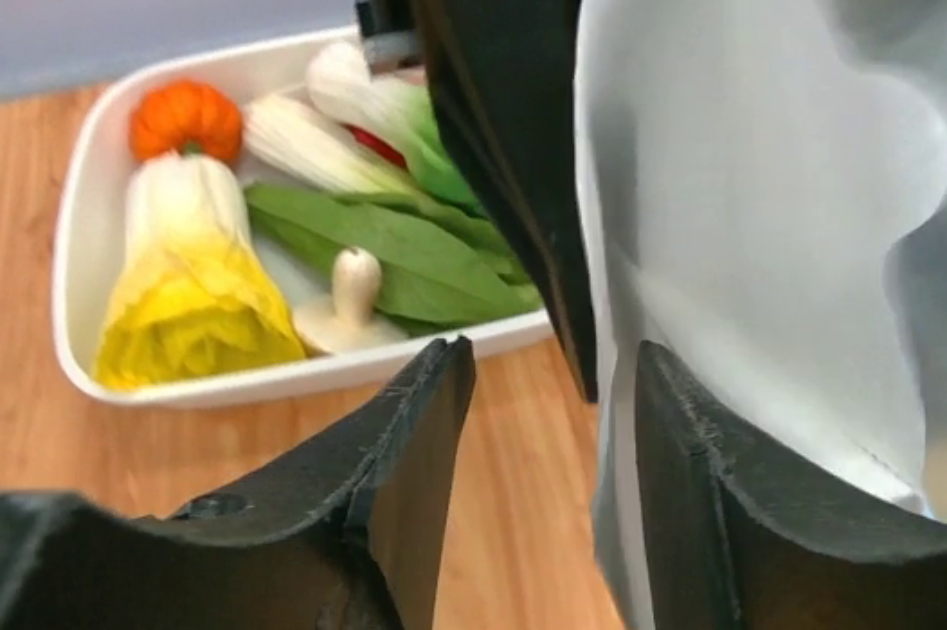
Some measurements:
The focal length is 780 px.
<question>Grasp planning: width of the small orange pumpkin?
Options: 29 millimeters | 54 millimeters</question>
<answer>54 millimeters</answer>
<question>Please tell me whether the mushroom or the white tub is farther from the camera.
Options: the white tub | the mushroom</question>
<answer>the white tub</answer>
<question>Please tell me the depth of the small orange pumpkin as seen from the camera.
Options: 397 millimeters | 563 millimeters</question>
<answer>563 millimeters</answer>
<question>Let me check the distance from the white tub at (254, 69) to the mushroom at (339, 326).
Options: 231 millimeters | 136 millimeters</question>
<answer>231 millimeters</answer>
